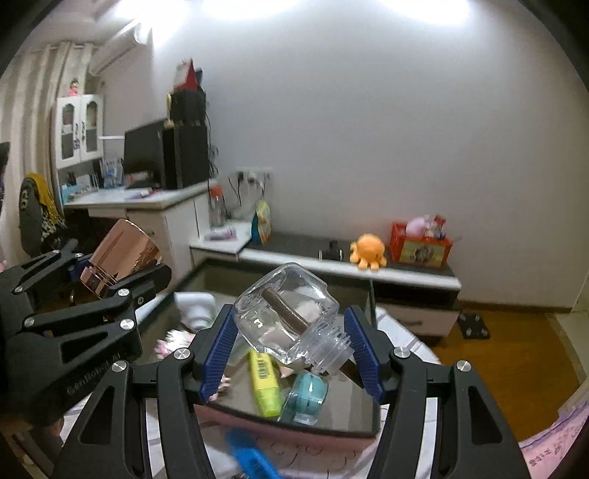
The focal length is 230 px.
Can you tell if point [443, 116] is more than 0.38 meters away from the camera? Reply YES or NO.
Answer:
YES.
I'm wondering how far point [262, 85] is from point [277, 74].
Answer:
0.107 meters.
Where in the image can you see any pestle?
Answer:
I can't see the pestle here.
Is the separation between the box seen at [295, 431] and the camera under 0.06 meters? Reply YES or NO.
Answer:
NO.
